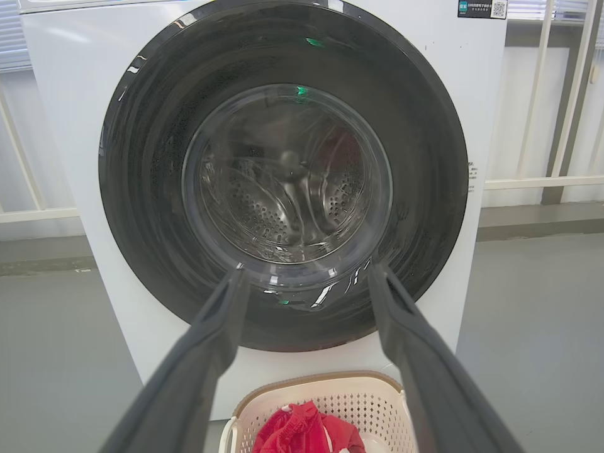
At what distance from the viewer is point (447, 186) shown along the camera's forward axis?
1.251 ft

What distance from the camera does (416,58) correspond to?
327 mm

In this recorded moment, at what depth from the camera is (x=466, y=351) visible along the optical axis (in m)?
0.719

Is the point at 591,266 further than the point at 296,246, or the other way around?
the point at 591,266

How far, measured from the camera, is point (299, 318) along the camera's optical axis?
45.9cm

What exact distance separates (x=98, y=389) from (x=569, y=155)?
6.197 ft

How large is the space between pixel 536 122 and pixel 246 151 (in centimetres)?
139.8

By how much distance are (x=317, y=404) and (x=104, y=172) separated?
48.7 centimetres

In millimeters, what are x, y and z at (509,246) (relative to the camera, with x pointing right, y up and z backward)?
(848, -85, -1198)

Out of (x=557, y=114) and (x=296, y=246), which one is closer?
(x=296, y=246)

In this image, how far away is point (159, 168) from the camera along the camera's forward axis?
396 millimetres

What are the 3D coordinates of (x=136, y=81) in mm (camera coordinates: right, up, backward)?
(-182, 160, -339)

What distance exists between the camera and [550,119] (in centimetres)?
123.4

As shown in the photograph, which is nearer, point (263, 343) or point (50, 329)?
point (263, 343)

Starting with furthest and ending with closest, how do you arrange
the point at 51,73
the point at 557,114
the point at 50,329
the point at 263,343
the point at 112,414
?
the point at 557,114
the point at 50,329
the point at 112,414
the point at 263,343
the point at 51,73

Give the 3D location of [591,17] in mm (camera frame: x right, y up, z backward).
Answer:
(1129, 816, -1052)

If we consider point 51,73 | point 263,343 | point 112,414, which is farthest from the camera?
point 112,414

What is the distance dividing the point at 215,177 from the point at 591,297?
112.0cm

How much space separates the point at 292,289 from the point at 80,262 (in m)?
1.131

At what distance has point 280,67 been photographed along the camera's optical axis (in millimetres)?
349

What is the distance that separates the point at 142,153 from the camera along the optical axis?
378 mm

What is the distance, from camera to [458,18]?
0.349 metres

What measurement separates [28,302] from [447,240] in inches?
52.70
